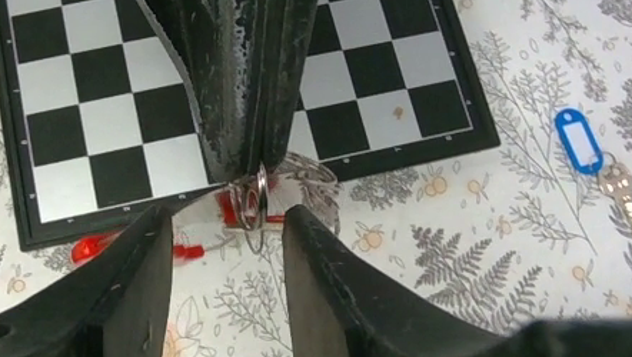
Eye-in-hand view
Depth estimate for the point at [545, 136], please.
About 45.8cm

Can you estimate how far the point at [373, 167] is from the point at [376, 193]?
About 2.5cm

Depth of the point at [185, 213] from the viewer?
About 40.0cm

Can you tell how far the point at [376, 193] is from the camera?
About 42.9cm

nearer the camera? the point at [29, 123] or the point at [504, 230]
The point at [29, 123]

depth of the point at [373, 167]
About 41.1cm

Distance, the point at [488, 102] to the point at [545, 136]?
About 4.6cm

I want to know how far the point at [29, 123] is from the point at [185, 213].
About 11.6cm

